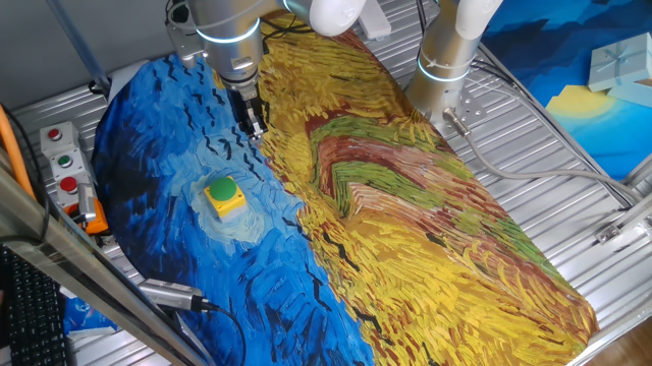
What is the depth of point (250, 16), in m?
0.70
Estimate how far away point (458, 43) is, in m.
1.00
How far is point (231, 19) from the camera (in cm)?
67.7
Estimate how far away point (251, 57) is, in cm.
75.7
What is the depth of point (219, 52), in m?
0.73
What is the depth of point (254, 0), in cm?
67.4
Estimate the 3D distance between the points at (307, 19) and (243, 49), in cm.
12.2
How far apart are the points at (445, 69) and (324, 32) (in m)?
0.49
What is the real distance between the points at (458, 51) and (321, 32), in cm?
46.2
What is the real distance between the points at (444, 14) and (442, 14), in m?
0.008
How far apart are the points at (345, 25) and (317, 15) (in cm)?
5.6
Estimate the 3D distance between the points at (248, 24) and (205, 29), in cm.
6.3
